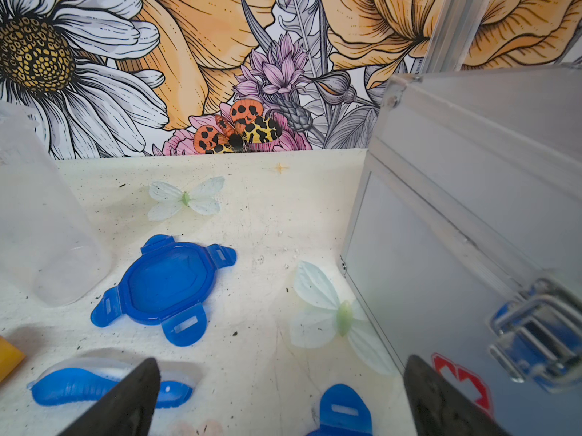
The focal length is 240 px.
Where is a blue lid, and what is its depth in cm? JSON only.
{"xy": [162, 291], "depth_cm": 22.2}
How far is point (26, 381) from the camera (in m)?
0.177
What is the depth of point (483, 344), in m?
0.109
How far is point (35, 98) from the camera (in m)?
0.364
